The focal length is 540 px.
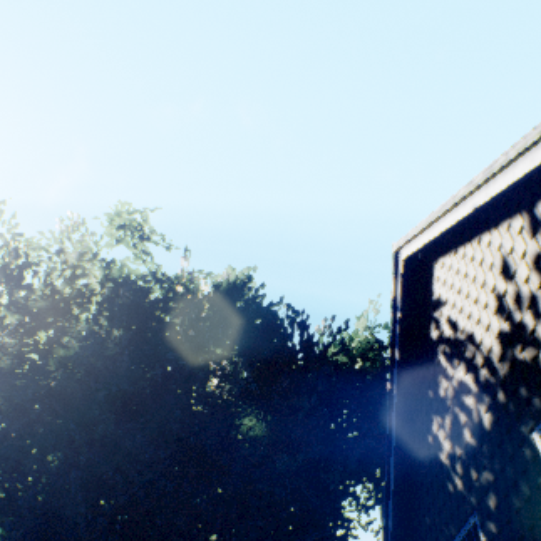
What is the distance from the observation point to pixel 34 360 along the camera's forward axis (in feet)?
81.8

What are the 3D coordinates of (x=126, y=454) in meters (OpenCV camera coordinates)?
(-6.74, 8.73, 24.53)

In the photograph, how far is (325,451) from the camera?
25249 millimetres

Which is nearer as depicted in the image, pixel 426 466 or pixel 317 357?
pixel 426 466

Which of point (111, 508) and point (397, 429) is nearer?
point (397, 429)

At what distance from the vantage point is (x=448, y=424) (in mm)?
8506

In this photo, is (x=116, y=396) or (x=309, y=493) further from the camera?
(x=309, y=493)

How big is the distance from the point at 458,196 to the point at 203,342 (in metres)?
21.1

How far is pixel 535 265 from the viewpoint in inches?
245

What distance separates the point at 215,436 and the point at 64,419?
7.33 meters

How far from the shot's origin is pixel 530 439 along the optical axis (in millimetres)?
6012

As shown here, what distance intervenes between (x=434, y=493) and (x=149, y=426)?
52.2ft

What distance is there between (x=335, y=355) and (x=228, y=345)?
5920mm

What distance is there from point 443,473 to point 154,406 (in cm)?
1629

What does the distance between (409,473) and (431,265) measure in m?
4.28

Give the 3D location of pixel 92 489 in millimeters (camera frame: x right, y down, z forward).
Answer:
(-8341, 10398, 24399)

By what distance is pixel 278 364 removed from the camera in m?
27.8

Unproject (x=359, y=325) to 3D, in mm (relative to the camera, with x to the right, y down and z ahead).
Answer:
(5127, 3275, 30214)

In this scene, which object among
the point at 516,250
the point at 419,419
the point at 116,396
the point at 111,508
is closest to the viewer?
the point at 516,250

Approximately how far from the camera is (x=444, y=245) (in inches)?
357

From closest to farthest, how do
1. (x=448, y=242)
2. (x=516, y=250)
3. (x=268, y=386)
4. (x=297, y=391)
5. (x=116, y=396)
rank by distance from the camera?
(x=516, y=250)
(x=448, y=242)
(x=116, y=396)
(x=297, y=391)
(x=268, y=386)

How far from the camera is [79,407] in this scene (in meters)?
25.6

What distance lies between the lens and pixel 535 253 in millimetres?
6234
